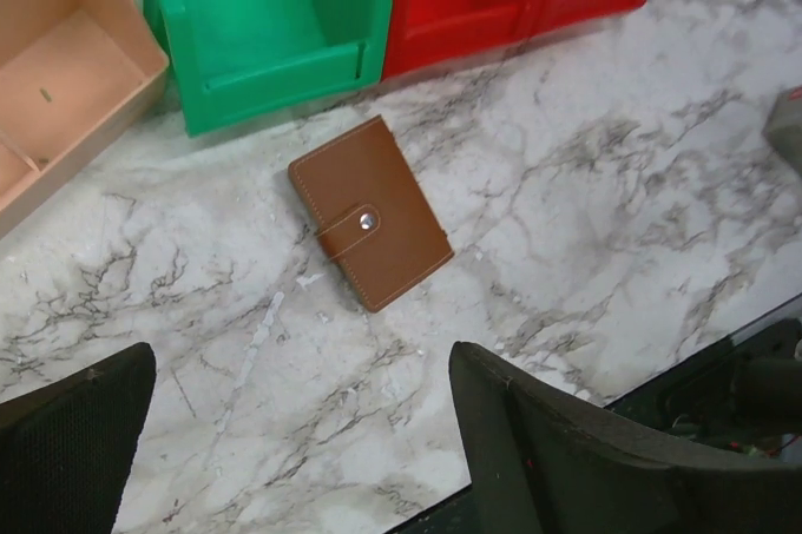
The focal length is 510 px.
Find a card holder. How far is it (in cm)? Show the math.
Position in the image: (382, 238)
Opposite edges: (330, 142), (409, 288)
Apparent span = sqrt((409 - 330)^2 + (288 - 142)^2) = 166 px
Real span: about 10.2 cm
Distance = focal length * real span / apparent span = 510 * 10.2 / 166 = 31.3 cm
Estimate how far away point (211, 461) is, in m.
0.298
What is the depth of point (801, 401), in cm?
40.1
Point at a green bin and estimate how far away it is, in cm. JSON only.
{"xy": [232, 44], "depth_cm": 30.0}
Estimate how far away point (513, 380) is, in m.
0.109
